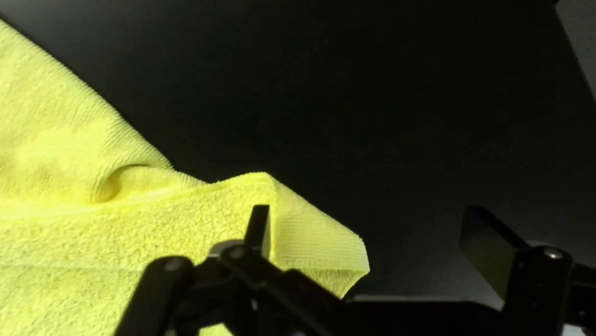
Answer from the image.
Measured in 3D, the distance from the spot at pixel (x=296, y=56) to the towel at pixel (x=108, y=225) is 14.3cm.
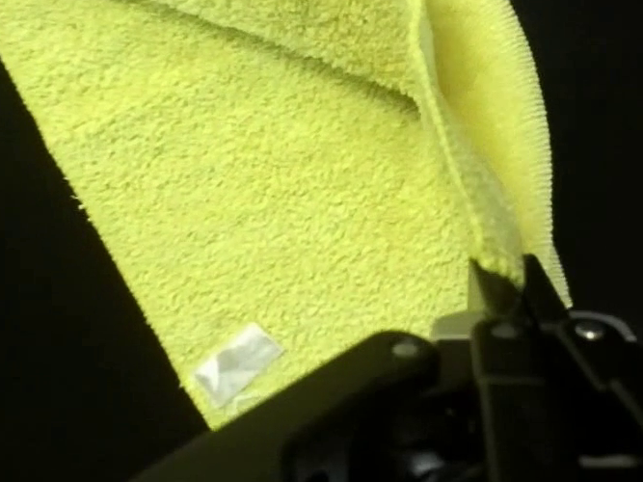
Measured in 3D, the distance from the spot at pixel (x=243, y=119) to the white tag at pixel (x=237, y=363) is 9.9cm.
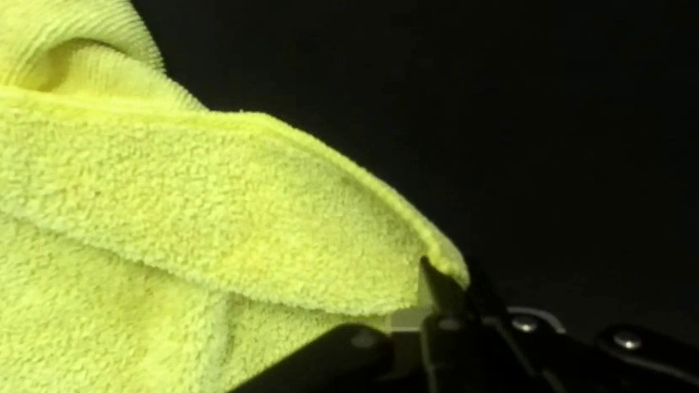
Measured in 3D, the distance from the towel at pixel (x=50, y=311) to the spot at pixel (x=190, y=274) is 6.1cm.
